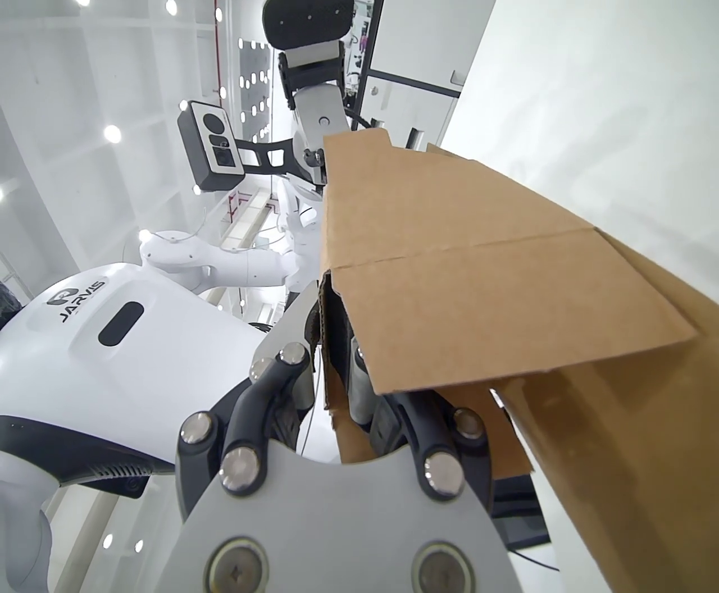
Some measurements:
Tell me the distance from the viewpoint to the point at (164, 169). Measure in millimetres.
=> 5167
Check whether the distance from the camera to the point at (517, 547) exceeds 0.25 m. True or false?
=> True.
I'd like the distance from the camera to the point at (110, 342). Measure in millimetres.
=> 304
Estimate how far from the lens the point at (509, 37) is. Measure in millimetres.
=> 401
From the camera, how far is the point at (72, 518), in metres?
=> 3.278
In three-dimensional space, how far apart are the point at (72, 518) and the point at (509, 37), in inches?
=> 239.1
